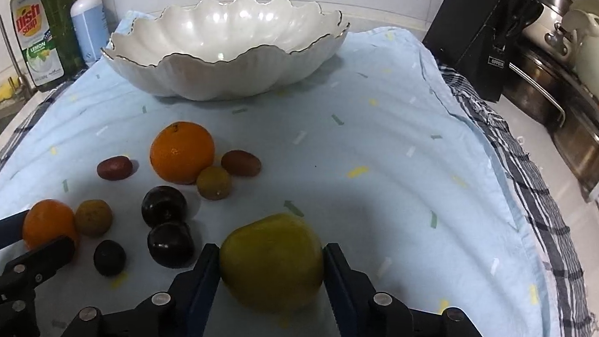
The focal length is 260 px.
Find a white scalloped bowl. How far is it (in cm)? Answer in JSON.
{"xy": [212, 49], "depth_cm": 32.7}
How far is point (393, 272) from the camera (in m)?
0.13
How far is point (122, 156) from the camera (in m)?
0.18
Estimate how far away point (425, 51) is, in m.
0.32
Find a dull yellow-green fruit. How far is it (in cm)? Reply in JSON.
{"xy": [271, 258], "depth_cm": 9.9}
